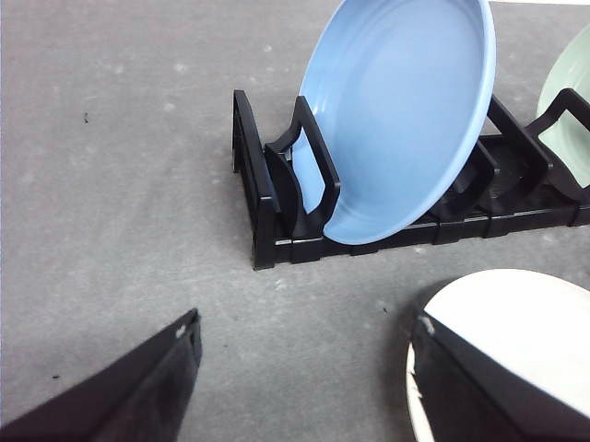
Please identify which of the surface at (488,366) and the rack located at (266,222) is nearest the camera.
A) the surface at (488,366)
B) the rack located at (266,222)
A)
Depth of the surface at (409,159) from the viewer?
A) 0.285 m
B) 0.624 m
A)
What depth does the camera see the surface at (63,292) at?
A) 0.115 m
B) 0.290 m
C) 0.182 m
B)
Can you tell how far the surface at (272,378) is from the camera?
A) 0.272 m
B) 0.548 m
A)
